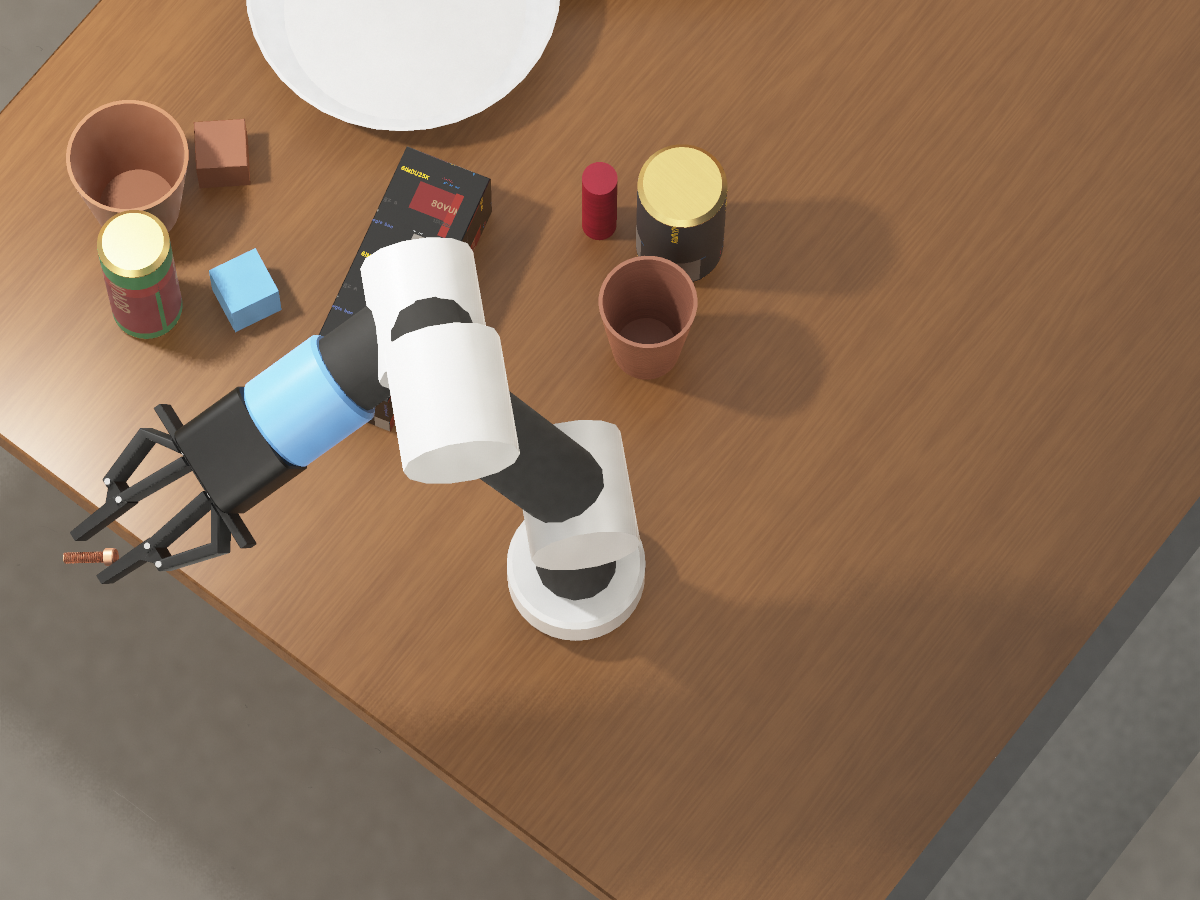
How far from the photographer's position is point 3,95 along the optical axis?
14.837ft

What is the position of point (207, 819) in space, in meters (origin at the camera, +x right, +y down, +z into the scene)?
(-0.335, 0.316, 4.298)

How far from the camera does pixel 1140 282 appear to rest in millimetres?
3791

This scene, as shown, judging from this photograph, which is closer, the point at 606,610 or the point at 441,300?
the point at 441,300

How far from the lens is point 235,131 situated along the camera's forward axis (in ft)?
12.426

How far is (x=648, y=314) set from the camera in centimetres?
377.0

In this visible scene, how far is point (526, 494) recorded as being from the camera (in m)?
3.427

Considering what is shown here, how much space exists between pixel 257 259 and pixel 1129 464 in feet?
2.190

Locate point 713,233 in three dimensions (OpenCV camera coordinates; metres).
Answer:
(0.084, -0.160, 3.714)

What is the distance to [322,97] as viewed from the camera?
381.8 cm

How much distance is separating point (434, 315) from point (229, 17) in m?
0.583

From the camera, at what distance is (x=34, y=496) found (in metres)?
4.395

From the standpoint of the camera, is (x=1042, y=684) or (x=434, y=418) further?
(x=1042, y=684)

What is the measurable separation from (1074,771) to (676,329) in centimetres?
49.0

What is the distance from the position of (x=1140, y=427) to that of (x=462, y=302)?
0.621 m

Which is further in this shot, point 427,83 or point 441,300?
point 427,83

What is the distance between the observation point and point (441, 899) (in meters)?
4.275
